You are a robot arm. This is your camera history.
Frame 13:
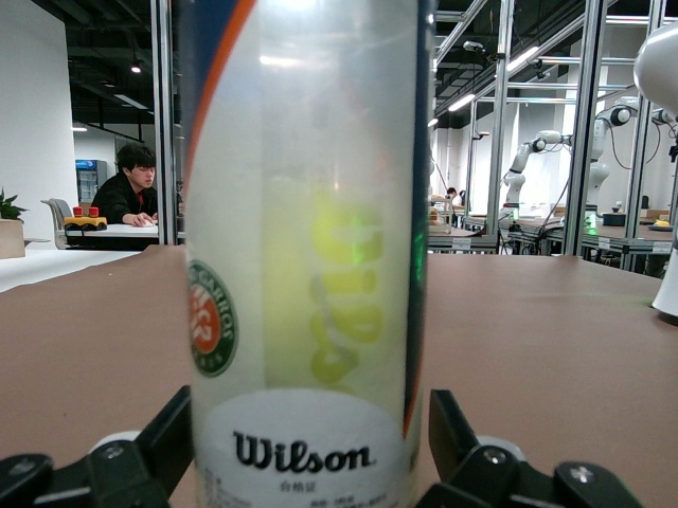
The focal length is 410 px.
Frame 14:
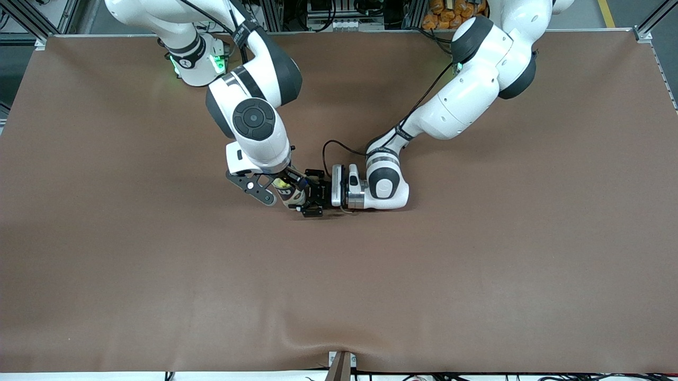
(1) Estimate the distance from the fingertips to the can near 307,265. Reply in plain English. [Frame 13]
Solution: Around 9.2 centimeters, I'd say.
